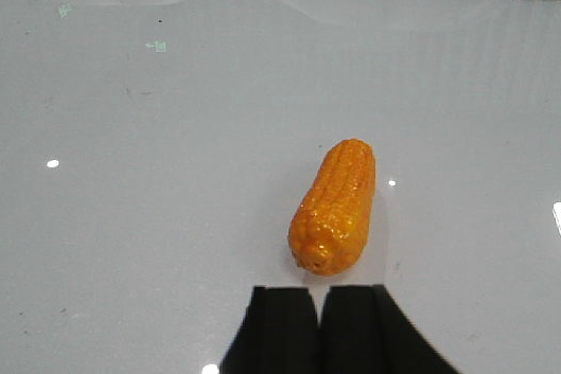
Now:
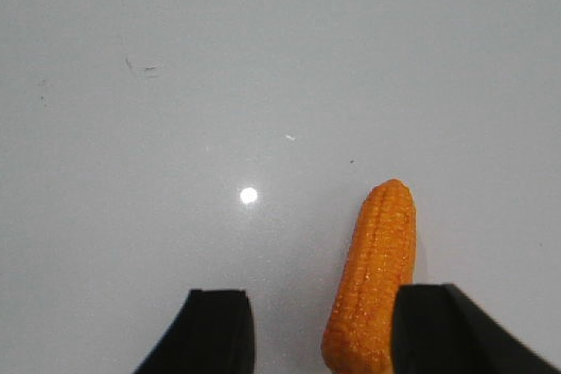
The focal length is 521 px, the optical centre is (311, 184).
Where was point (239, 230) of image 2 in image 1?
[216, 186]
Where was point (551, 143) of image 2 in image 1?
[490, 135]
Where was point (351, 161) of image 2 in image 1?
[319, 145]
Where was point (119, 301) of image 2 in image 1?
[96, 230]
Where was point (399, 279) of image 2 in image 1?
[359, 185]
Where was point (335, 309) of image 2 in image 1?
[302, 204]
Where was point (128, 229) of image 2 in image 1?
[113, 185]
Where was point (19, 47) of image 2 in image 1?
[34, 80]
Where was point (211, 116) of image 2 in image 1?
[197, 119]
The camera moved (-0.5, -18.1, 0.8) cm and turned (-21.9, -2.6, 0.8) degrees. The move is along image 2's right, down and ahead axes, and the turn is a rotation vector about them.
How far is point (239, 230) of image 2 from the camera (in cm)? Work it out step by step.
Match in image 1: (216, 186)
Lens distortion: small
Corrected for the turn = (216, 186) rotated by (21.9, 2.6, -0.8) degrees = (233, -21)
Disparity in y = -21 - 230 = -251 px
Pixels from centre = -21 - 184 = -205 px
Depth = (focal length × move down - pixels from centre × move ahead) / disparity = (521 × (-18.1) - (-205) × 0.8) / (-251) = (-9430.1 - (-164)) / (-251) = -9266.1 / (-251) = 36.9 cm
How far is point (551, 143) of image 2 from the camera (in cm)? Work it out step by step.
Match in image 1: (490, 135)
Lens distortion: small
Corrected for the turn = (490, 135) rotated by (21.9, 2.6, -0.8) degrees = (539, -91)
Disparity in y = -91 - 143 = -234 px
Pixels from centre = -91 - 184 = -275 px
Depth = (focal length × move down - pixels from centre × move ahead) / disparity = (521 × (-18.1) - (-275) × 0.8) / (-234) = (-9430.1 - (-220)) / (-234) = -9210.1 / (-234) = 39.4 cm
